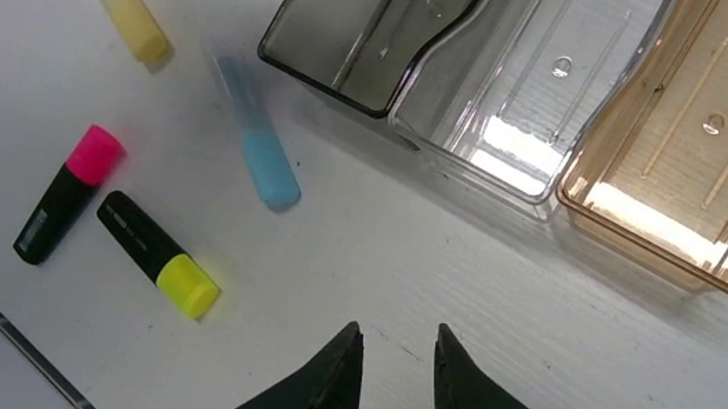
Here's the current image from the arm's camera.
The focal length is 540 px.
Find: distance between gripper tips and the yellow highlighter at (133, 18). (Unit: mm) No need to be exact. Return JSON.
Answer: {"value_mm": 327}
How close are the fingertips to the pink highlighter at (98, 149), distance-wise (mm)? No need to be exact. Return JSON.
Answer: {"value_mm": 305}
